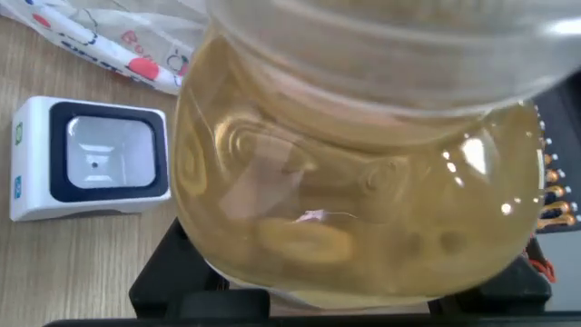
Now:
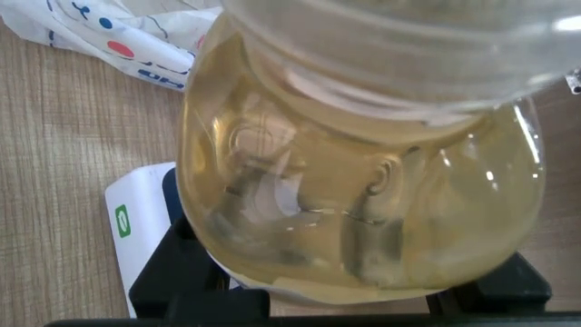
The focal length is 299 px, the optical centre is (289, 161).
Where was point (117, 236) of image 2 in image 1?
[13, 145]
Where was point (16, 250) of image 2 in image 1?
out of view
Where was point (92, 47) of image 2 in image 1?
[23, 17]
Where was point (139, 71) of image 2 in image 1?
[62, 42]
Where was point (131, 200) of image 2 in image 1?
[26, 117]
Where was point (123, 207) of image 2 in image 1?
[21, 124]
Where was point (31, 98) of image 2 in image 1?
out of view
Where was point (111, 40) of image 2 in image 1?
[34, 13]
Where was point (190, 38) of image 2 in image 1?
[117, 30]
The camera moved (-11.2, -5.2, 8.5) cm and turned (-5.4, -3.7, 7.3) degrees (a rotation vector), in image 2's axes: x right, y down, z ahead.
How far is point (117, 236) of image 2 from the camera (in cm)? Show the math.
Same point in image 1: (13, 145)
Lens distortion: small
With the camera's turn undone = (13, 145) rotated by (5.4, 3.7, -7.3) degrees = (44, 151)
Shift in y = 151 - 236 = -85 px
Pixels from centre = 151 - 161 = -10 px
Depth = (focal length * move down - pixels from centre * move ahead) / shift = (299 * (-5.2) - (-10) * 8.5) / (-85) = (-1554.8 - (-85)) / (-85) = -1469.8 / (-85) = 17.3 cm
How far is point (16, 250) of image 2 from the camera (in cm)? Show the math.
Same point in image 1: out of view, so can't triangulate
Depth ~ 15.3 cm
